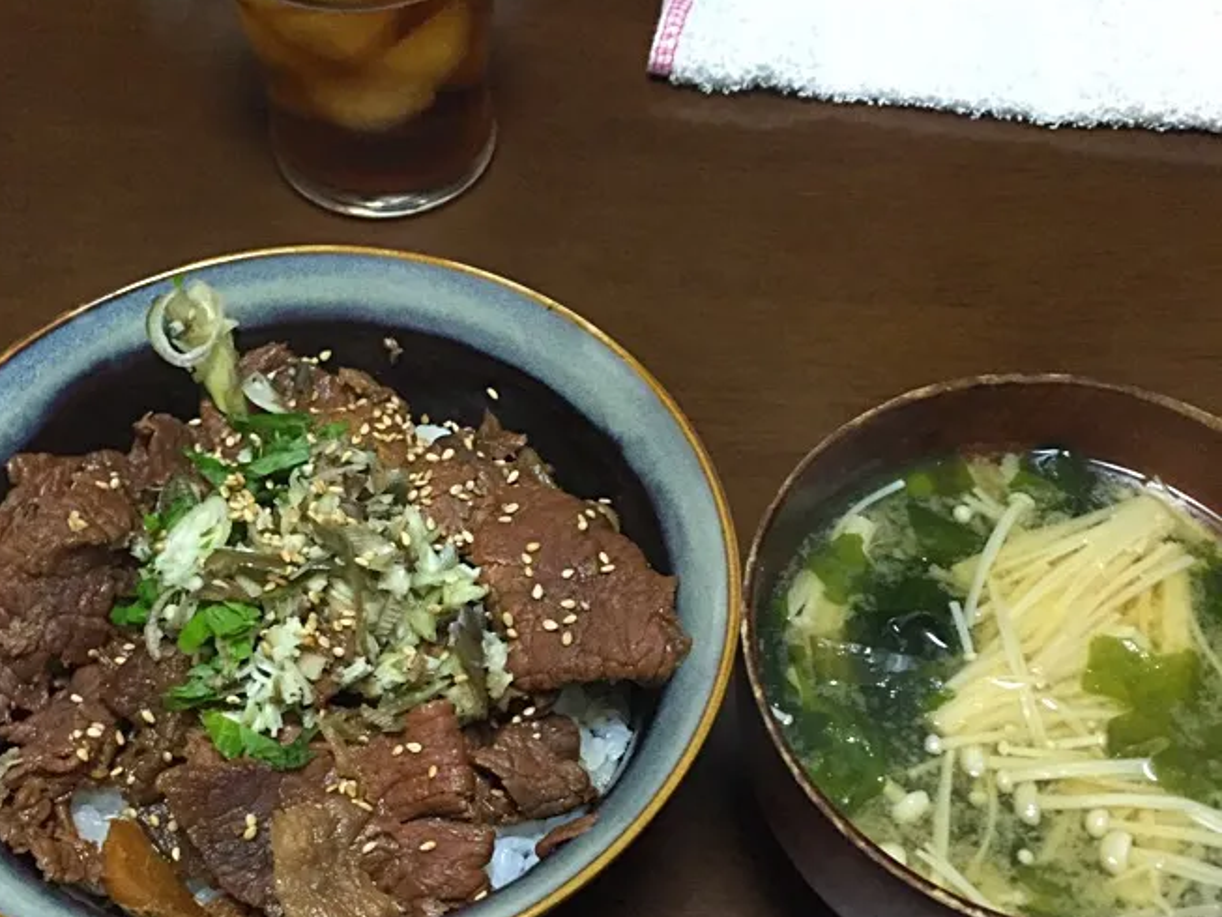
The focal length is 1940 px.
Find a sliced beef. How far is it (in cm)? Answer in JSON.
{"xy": [38, 579], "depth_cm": 38.7}
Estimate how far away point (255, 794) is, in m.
0.38
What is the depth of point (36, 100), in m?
0.53
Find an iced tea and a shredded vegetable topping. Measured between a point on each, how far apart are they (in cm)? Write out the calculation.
Iced tea: at (369, 15), depth ≈ 44.9 cm
Shredded vegetable topping: at (300, 575), depth ≈ 39.5 cm
Offset across the image ≈ 13.2 cm
Depth offset = 44.9 − 39.5 = 5.4 cm
Straight-line distance = √(offset across the image² + depth offset²) = √(13.2² + 5.4²) = 14.3 cm
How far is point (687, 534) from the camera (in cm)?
37.8
